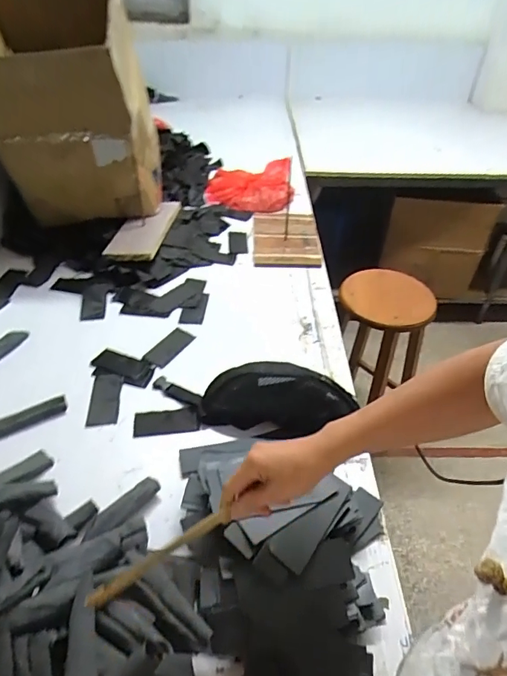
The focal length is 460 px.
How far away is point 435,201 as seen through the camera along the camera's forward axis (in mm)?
1818

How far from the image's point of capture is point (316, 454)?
490 millimetres

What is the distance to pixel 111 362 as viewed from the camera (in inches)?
36.65

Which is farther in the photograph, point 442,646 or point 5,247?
point 5,247

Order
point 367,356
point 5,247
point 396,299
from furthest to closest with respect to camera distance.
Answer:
point 367,356 → point 396,299 → point 5,247

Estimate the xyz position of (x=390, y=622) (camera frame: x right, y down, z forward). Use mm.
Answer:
(183, 378, 609)

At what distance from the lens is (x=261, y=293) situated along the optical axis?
114.7 cm

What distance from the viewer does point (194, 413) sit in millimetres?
850

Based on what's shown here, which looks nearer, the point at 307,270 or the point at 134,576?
the point at 134,576

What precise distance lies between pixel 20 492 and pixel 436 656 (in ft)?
1.909

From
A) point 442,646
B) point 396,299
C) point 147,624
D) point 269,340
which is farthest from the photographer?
point 396,299

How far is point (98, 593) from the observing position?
44.2 cm

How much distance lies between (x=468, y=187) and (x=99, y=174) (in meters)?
1.412

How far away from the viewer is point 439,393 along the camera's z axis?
0.480 metres

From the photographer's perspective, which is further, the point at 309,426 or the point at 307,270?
the point at 307,270

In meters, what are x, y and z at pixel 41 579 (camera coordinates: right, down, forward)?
(-0.255, 0.291, 0.553)

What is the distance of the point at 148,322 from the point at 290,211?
681mm

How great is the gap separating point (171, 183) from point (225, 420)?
84.9cm

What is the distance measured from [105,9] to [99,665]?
113.8 centimetres

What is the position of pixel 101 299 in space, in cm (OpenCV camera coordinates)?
(-36.3, -9.2, 109.7)

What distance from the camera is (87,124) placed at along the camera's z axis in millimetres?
1010

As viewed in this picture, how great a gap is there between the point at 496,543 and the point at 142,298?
3.123 feet

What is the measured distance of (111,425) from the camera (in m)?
0.830
